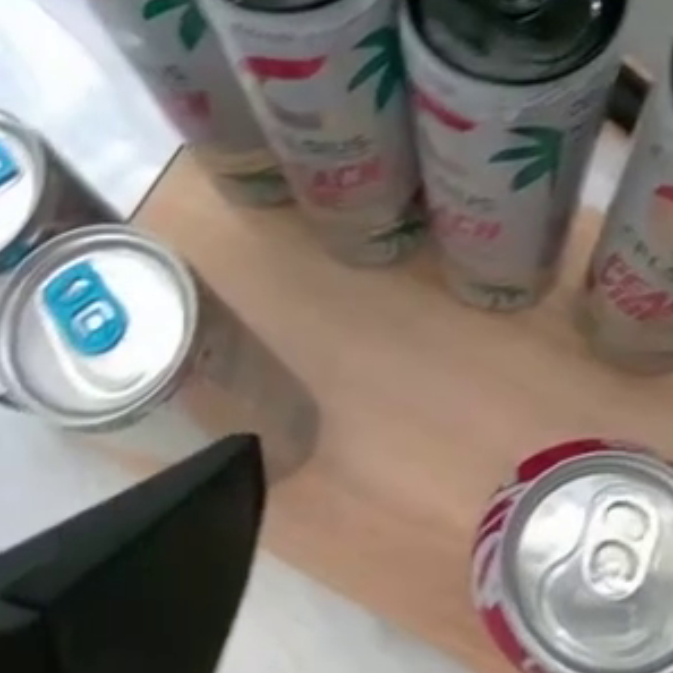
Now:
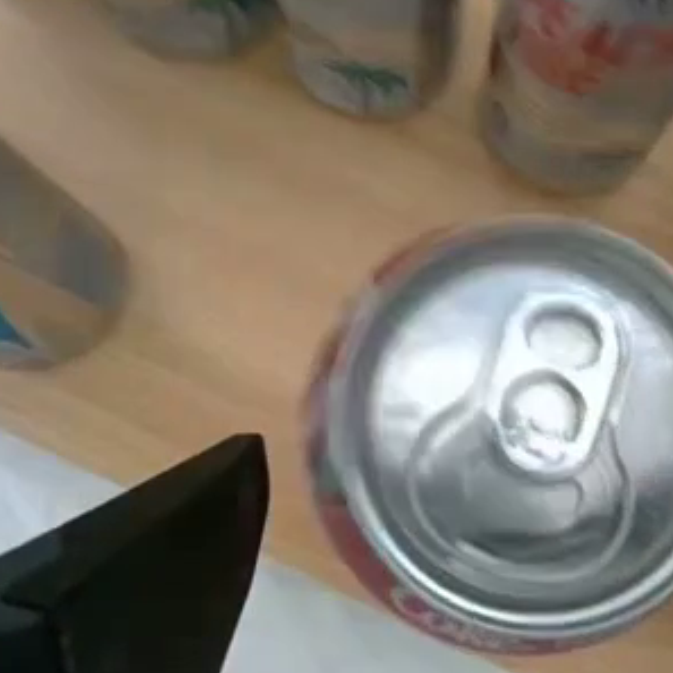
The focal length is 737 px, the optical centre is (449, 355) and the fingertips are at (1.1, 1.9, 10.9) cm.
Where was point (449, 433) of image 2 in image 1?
[560, 572]
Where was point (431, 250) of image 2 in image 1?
[555, 469]
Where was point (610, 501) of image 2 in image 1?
[652, 612]
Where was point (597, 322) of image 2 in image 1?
[646, 513]
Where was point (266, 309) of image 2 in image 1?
[418, 451]
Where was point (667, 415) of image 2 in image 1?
out of view
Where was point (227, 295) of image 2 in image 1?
[390, 440]
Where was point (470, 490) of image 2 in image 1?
[571, 605]
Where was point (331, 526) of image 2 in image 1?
[489, 623]
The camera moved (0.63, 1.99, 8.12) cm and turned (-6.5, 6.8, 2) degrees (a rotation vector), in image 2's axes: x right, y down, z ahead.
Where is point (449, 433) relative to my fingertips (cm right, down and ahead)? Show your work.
In image 1: (560, 572)
Lens distortion: too large to triangulate
Depth ≈ 9.2 cm
Right of the camera = (x - centre x) * depth / focal length = (449 - 449) * 9.2 / 737 = 0.0 cm
Down from the camera = (y - centre y) * depth / focal length = (433 - 355) * 9.2 / 737 = 1.0 cm
From the fingertips = (right, down, depth) - fingertips = (0.0, 1.0, 9.2) - (1.1, 1.9, 10.9) = (-1.1, -0.9, -1.7) cm
Would closing now pinch that exact spot? maybe
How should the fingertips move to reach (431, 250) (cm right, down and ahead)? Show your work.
In image 1: (555, 469)
Lens distortion: small
With the camera's turn undone = (555, 469) rotated by (6.5, -6.8, -2) degrees = (468, 382)
Disparity in y = 382 - 250 = 132 px
Pixels from centre = 382 - 355 = 27 px
Depth = (focal length * move down - pixels from centre * move ahead) / disparity = (737 * 1.99 - 27 * 8.12) / 132 = (1466.63 - 219.24) / 132 = 1247.39 / 132 = 9.4 cm
Right of the camera = (x - centre x) * depth / focal length = (431 - 449) * 9.4 / 737 = -0.2 cm
Down from the camera = (y - centre y) * depth / focal length = (250 - 355) * 9.4 / 737 = -1.3 cm
From the fingertips = (right, down, depth) - fingertips = (-0.2, -1.3, 9.4) - (1.1, 1.9, 10.9) = (-1.3, -3.2, -1.5) cm
Would closing now pinch that exact spot? no
